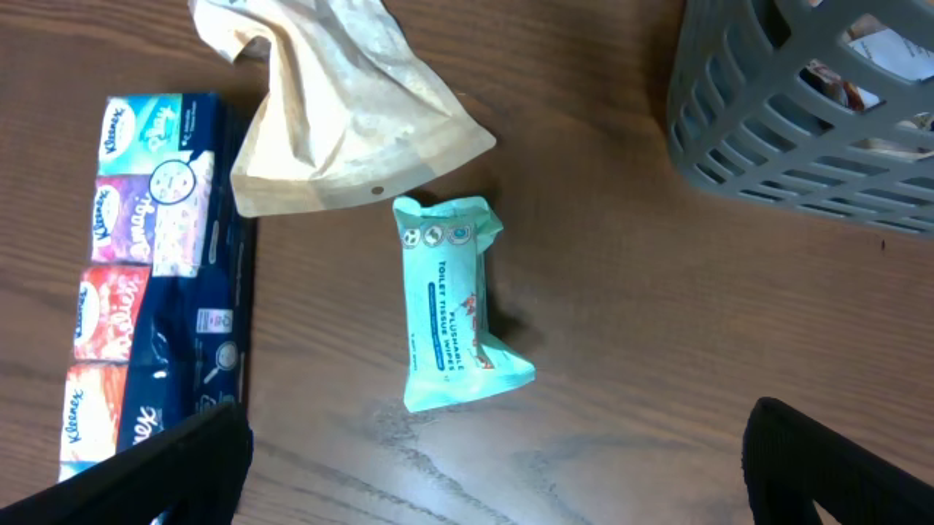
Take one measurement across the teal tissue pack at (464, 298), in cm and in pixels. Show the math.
True size ≈ 11.8 cm
Opposite edges: (459, 198), (470, 401)
Size in pixels = √((470 − 459)² + (401 − 198)²) = 203 px
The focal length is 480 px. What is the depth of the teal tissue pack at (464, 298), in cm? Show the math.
Depth = focal length × true size ÷ size in pixels = 480 × 11.8 ÷ 203 = 27.9 cm
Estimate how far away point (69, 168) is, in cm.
34.1
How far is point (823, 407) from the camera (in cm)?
28.4
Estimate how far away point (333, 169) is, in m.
0.291
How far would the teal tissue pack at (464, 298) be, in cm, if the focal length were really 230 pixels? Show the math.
Depth = focal length × true size ÷ size in pixels = 230 × 11.8 ÷ 203 = 13.4 cm
